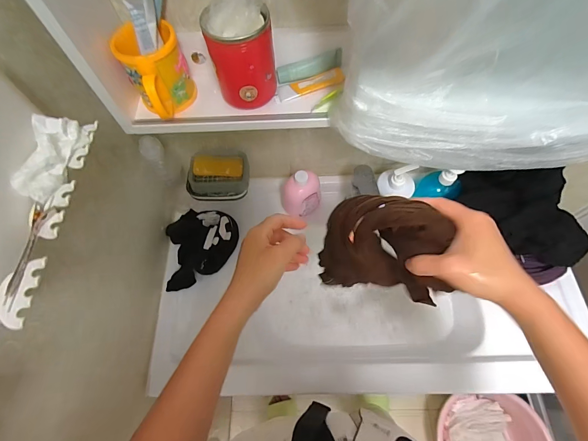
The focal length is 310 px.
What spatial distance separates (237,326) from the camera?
34.0cm

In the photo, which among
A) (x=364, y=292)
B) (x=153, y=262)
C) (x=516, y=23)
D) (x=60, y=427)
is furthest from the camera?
(x=364, y=292)

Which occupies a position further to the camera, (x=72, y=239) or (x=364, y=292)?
(x=364, y=292)

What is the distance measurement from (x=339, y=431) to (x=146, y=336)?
39.7 centimetres

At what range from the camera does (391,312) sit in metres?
0.72

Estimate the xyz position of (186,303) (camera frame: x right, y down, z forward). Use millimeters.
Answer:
(-232, 179, 674)

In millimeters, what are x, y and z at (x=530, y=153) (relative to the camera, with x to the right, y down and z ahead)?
(336, -95, 441)

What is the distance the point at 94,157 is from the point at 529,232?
76.0 centimetres

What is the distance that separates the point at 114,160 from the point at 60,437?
40.5 cm

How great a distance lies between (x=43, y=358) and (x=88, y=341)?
73 mm

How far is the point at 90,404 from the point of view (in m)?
0.45

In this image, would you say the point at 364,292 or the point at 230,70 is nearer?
the point at 230,70

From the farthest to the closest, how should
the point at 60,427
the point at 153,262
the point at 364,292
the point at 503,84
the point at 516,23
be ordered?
the point at 364,292, the point at 153,262, the point at 60,427, the point at 503,84, the point at 516,23

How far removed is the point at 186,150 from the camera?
684 millimetres

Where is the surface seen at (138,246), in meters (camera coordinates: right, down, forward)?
(-0.304, 0.051, 0.609)

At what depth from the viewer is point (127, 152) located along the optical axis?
57.7 centimetres

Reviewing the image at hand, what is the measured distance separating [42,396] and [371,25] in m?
0.55

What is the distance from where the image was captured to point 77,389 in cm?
42.5

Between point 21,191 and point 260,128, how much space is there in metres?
0.29

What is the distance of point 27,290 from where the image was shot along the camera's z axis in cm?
26.7

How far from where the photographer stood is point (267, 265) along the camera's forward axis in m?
0.35

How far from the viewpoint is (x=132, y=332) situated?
0.56 metres

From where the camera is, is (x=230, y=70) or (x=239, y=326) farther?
(x=230, y=70)
